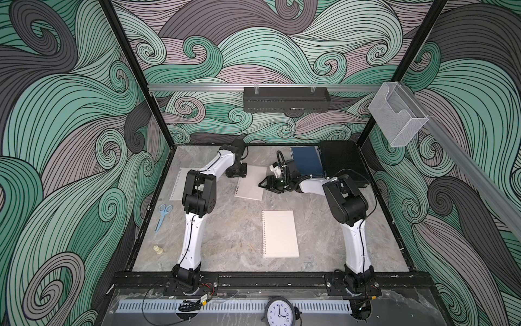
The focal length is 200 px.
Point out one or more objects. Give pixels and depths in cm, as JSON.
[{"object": "round analog clock", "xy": [279, 311], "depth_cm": 67.5}, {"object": "white slotted cable duct", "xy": [123, 306], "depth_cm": 71.0}, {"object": "small yellow-green object", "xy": [159, 250], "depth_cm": 80.6}, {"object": "black hard case", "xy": [360, 175], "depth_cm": 61.6}, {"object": "near open spiral notebook", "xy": [279, 240], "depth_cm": 85.1}, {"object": "black base mounting rail", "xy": [142, 280], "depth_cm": 76.2}]
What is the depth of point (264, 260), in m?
0.809
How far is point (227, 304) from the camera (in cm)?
71.1
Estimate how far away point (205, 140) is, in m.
1.253
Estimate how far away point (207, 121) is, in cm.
115.8
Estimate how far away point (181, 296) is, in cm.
72.2
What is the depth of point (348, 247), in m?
0.636
